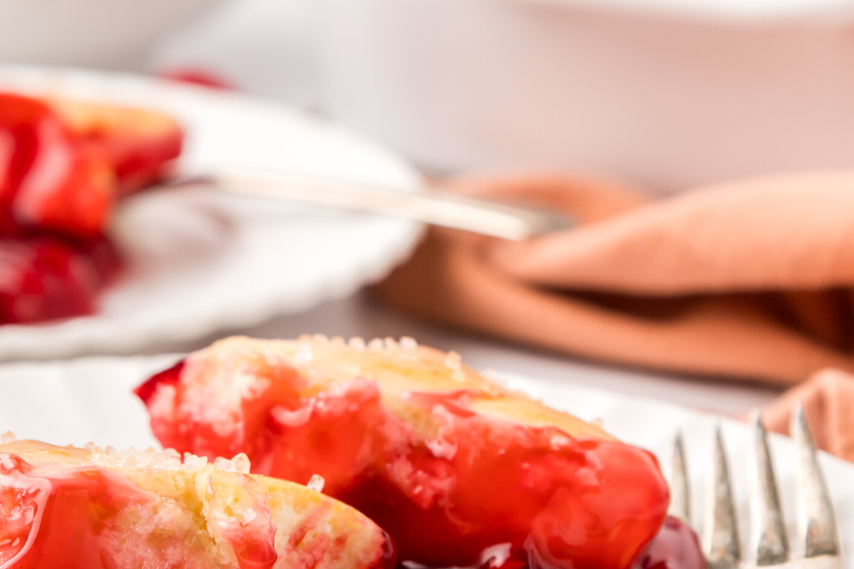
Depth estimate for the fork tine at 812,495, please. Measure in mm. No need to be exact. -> 510mm
